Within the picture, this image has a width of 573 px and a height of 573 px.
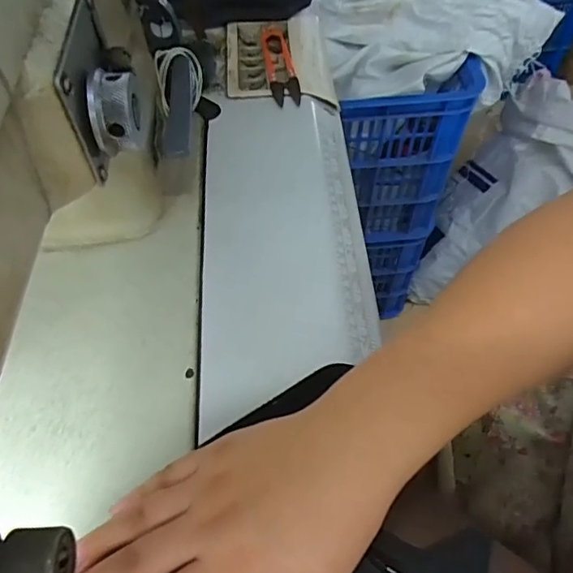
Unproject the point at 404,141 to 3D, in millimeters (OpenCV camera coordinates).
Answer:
(171, -210, 743)

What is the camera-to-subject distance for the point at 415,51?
704 mm

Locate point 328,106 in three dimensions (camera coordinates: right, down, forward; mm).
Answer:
(38, -165, 471)

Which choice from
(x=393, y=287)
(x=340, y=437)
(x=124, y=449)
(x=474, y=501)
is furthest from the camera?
(x=393, y=287)

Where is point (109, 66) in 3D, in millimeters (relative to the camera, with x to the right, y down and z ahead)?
(-92, -115, 268)

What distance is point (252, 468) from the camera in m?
0.244

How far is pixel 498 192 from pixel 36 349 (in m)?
0.954

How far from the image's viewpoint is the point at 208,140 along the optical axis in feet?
1.419

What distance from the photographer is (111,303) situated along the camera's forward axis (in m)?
0.353

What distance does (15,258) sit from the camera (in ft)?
0.649

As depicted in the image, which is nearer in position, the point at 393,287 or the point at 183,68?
the point at 183,68

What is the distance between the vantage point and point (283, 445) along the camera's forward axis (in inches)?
9.73

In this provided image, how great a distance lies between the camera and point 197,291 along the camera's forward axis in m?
0.354

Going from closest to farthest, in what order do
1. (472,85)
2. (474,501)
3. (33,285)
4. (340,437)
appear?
(340,437), (33,285), (474,501), (472,85)

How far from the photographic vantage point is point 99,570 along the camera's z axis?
0.776 ft

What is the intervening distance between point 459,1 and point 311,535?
2.367 ft

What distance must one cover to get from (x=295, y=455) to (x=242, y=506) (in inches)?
1.30

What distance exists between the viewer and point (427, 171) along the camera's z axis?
2.586ft

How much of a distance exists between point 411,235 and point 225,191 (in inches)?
22.42

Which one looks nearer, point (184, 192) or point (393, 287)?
point (184, 192)

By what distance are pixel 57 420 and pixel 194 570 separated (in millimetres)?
130

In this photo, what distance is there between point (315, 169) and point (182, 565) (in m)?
0.299

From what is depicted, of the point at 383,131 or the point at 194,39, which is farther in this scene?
the point at 383,131
